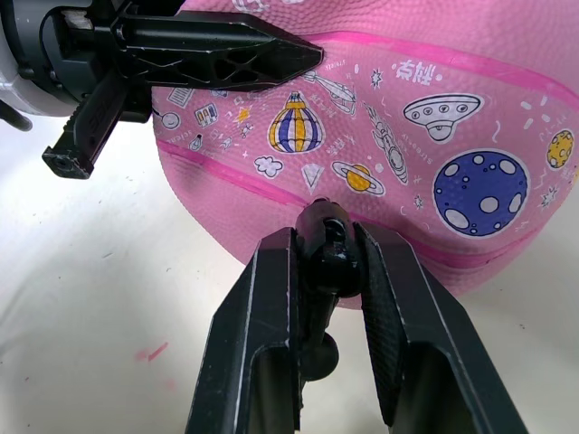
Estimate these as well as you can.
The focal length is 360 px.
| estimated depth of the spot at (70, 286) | 27.6 cm. |
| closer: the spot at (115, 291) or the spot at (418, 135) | The spot at (418, 135). |
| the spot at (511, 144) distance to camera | 9.0 cm. |
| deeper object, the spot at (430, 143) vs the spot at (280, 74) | The spot at (280, 74). |
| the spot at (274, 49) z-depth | 12.7 cm. |
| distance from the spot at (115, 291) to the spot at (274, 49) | 21.6 cm. |
